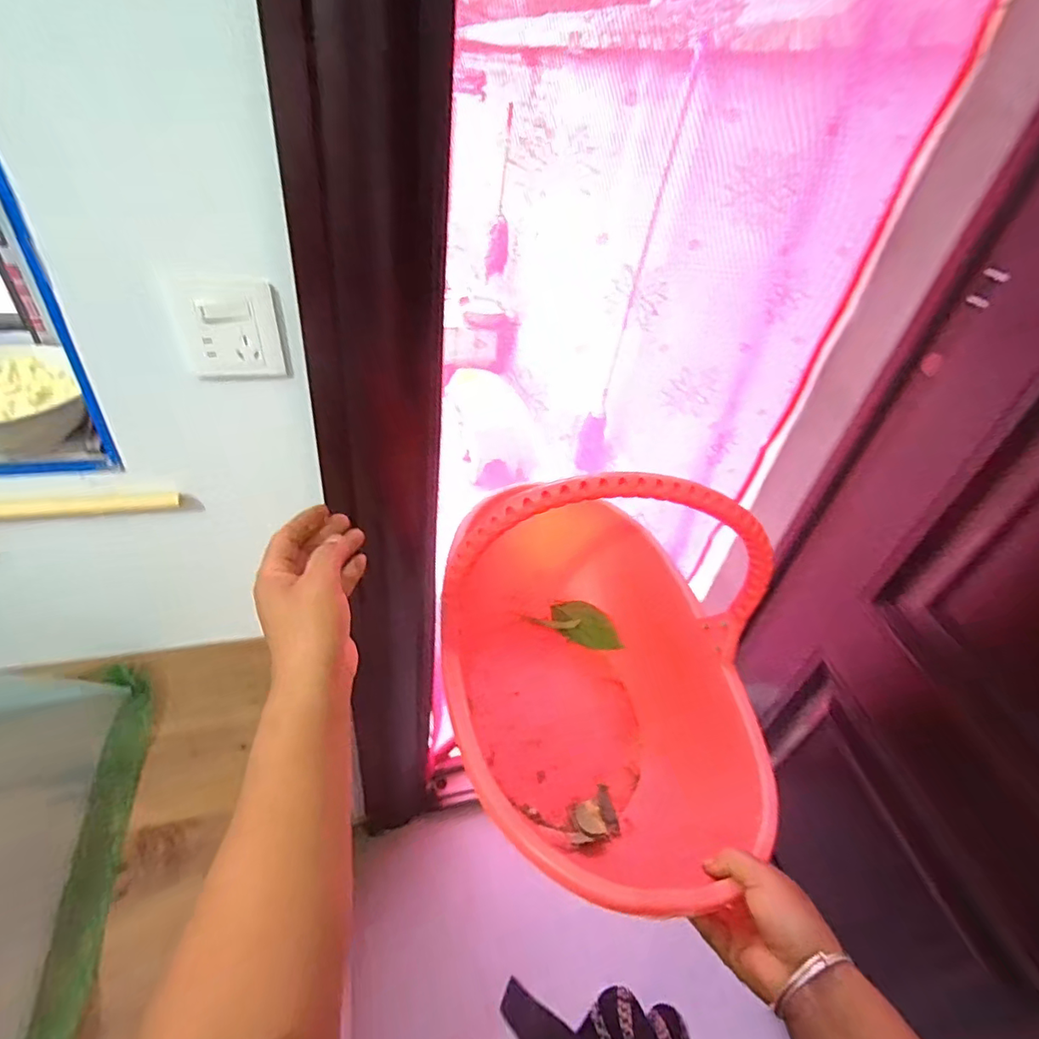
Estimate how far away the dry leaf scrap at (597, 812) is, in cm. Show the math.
Edge pixels: (599, 785), (599, 843)
Actual size: about 6.3 cm
Size in pixels = 843 - 785 = 58 px
Focal length: about 540 px
Distance from the camera = focal length * actual size / size in pixels = 540 * 6.3 / 58 = 58.7 cm
